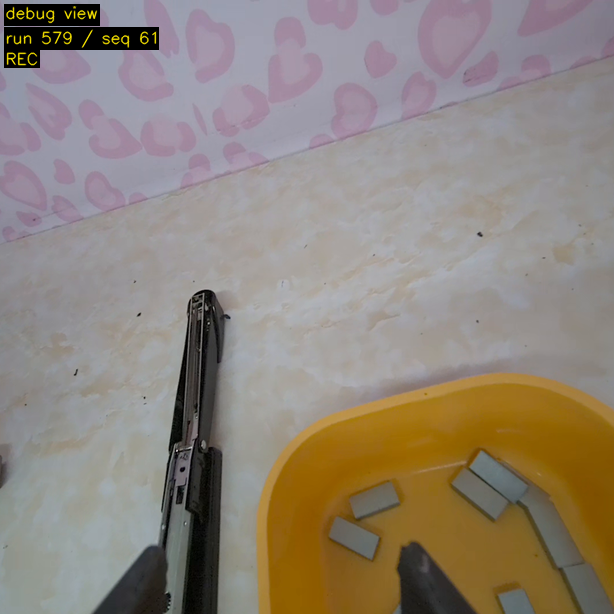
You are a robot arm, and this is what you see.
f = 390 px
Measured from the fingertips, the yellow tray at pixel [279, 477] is 9.7 cm away.
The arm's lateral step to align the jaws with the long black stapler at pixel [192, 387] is 6.2 cm left.
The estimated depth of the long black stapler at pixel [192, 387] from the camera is 29.5 cm.
